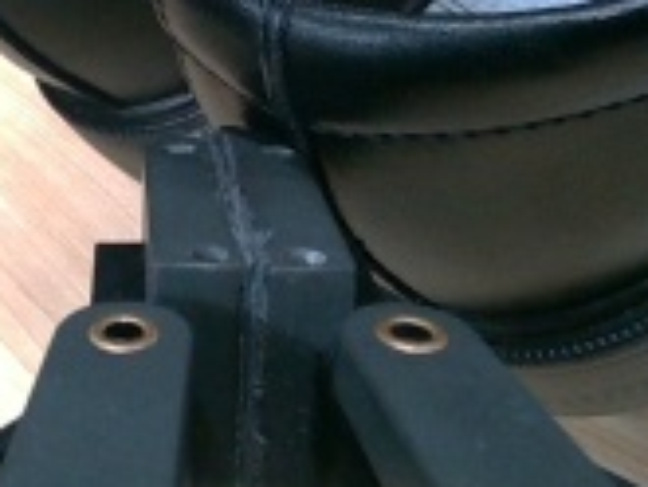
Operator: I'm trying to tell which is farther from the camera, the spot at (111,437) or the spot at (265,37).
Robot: The spot at (265,37).
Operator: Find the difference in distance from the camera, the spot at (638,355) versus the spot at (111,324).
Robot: Approx. 1.8 inches.
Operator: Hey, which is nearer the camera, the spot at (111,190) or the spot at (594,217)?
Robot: The spot at (594,217).
